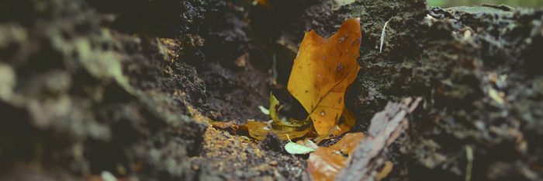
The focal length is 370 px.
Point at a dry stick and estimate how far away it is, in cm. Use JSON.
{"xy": [383, 34], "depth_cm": 26.5}
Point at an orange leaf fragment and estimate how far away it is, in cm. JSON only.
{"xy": [326, 74], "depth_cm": 28.0}
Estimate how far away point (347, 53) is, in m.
0.271
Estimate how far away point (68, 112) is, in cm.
16.0
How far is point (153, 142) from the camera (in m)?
0.193
